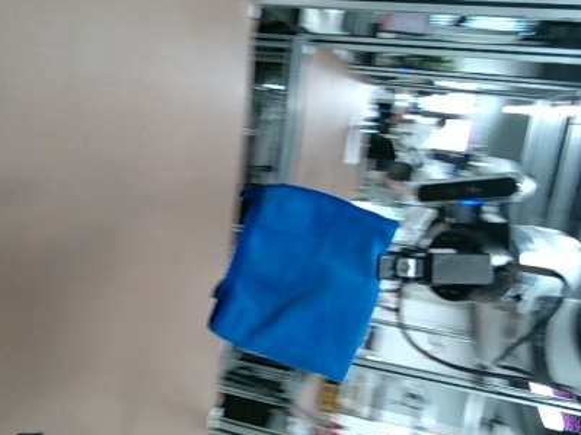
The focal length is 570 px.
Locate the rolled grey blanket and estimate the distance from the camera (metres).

I can't answer that: there isn't a rolled grey blanket in the photo.

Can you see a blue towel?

yep

